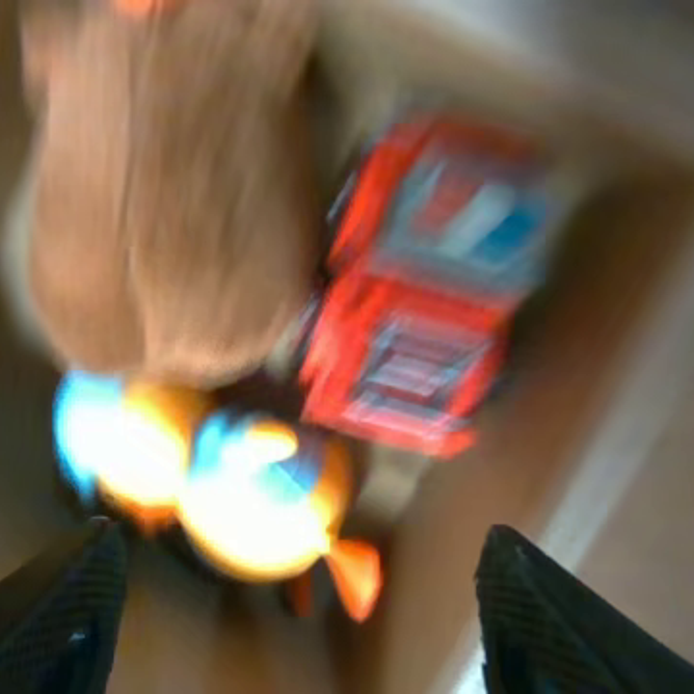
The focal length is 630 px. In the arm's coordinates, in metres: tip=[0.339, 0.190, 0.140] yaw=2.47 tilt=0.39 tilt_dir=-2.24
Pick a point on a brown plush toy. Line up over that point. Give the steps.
Brown plush toy: at (176, 211)
Going straight down, the gripper lands at: (295, 440)
Offset right in the picture ≈ -0.031 m
Offset up in the picture ≈ 0.068 m
Picture right, in the arm's axes = (cos(yaw), sin(yaw)) = (cos(2.47), sin(2.47)) = (-0.783, 0.622)
Picture up, in the arm's axes = (-sin(yaw), cos(yaw)) = (-0.622, -0.783)
Move = offset right × picture right + offset up × picture up = -0.031 × (-0.783, 0.622) + 0.068 × (-0.622, -0.783) = (-0.018, -0.073) m
Target = tip + move = (0.339, 0.190) + (-0.018, -0.073) = (0.321, 0.117) m
Length of the move = √((-0.018)² + (-0.073)²) = 0.075 m
Lined up already (within 0.02 m)? 0.075 ≥ 0.02, so no
